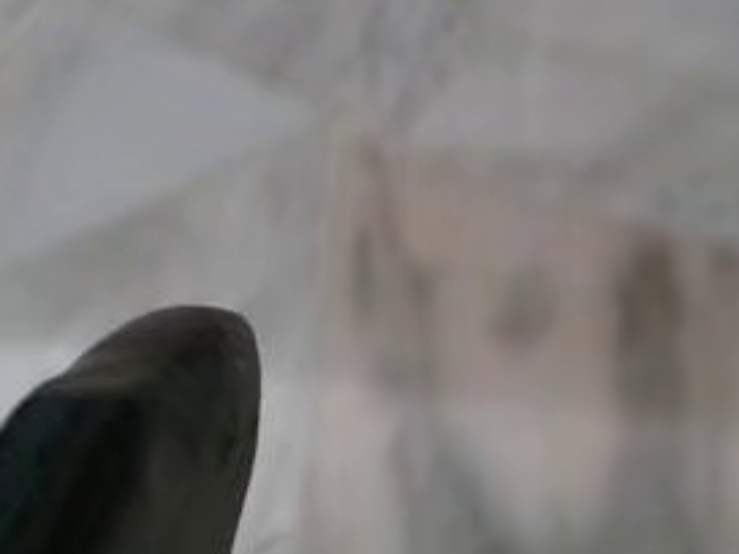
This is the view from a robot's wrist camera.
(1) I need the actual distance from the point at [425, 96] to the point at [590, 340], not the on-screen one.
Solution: ~0.217m
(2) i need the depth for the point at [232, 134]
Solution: About 0.812m from the camera.
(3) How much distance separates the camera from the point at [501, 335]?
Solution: Roughly 0.723m.
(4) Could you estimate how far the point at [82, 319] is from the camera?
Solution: I'd say 0.790m.
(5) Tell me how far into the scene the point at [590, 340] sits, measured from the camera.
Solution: Somewhere near 0.711m.
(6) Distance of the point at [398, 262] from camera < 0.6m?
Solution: no
